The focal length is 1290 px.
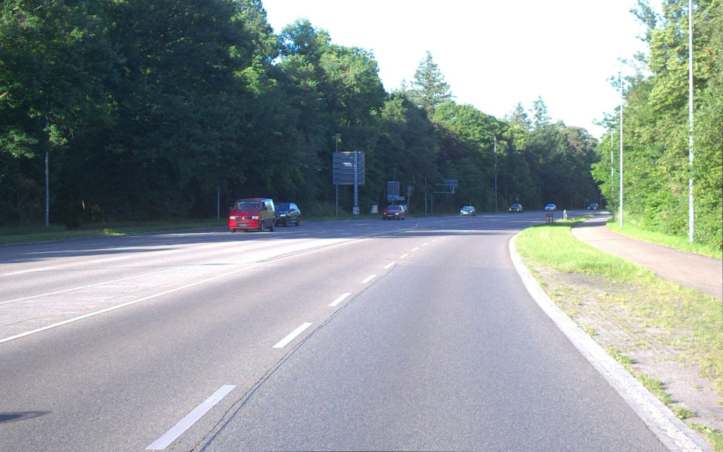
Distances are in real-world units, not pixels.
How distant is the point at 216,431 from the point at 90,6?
64.6 m

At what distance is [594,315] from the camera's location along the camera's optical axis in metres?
19.9

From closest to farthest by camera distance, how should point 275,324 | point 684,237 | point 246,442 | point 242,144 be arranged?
point 246,442, point 275,324, point 684,237, point 242,144

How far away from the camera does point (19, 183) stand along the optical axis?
218 feet

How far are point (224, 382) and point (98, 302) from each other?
30.5 feet

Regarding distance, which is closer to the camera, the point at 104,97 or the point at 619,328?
the point at 619,328

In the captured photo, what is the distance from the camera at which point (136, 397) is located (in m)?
10.6

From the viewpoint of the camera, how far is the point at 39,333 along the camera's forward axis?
15.6 m

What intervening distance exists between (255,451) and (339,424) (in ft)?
3.99

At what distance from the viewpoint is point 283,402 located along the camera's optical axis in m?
10.5

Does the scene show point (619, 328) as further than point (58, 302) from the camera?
No

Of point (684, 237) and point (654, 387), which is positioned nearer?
point (654, 387)

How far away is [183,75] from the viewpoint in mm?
78743

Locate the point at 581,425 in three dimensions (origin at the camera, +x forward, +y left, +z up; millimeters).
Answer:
(9506, -1641, -1492)

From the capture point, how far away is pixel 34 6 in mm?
59867

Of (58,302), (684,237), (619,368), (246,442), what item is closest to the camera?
(246,442)

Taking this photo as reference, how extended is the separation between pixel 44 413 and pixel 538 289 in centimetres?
1713

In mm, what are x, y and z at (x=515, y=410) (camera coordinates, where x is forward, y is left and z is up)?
(10459, -1266, -1518)

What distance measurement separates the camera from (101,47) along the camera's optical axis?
64.2 metres

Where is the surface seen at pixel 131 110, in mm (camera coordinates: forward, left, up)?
(76344, 13476, 6484)

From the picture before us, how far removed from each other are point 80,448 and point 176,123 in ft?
238

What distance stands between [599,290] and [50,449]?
19577 mm

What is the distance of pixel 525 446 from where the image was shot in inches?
344
